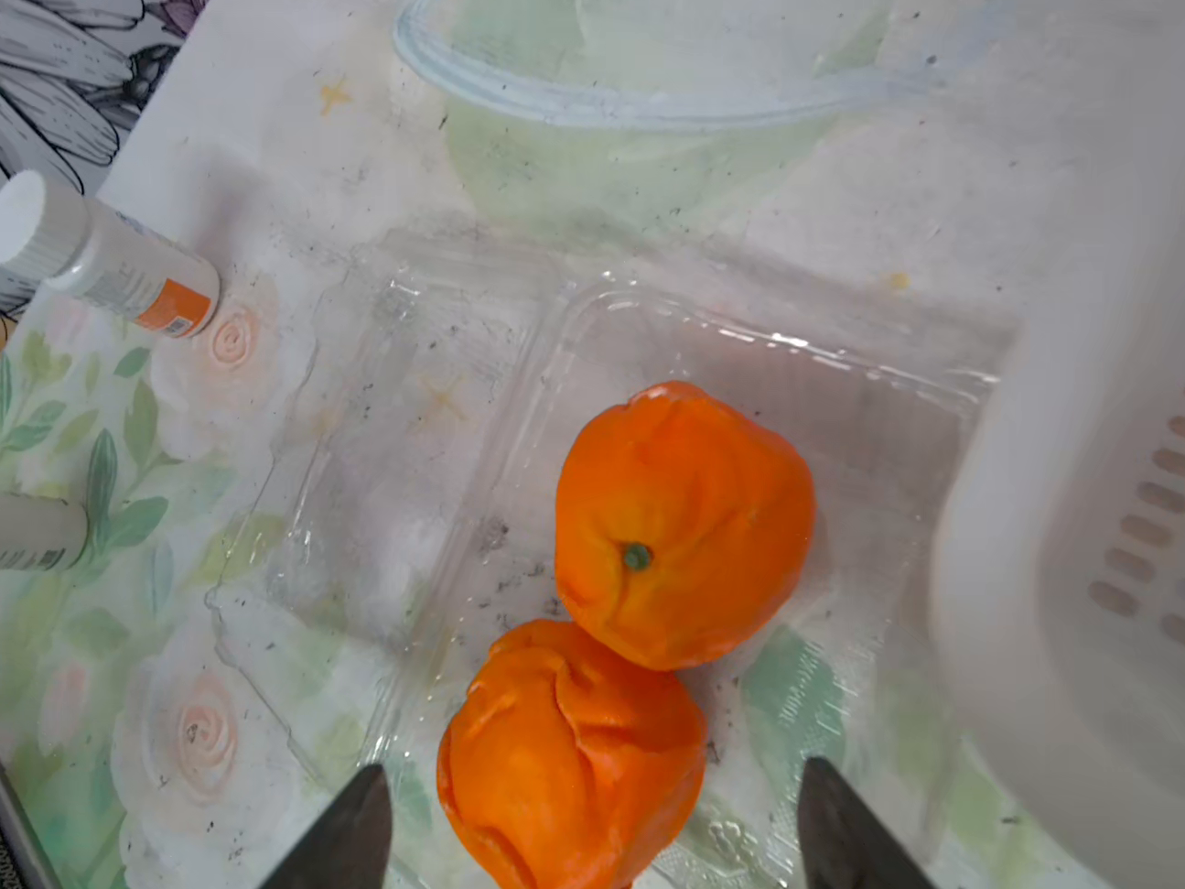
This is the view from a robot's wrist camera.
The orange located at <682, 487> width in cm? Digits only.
6.6

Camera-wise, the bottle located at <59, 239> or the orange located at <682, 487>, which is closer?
orange

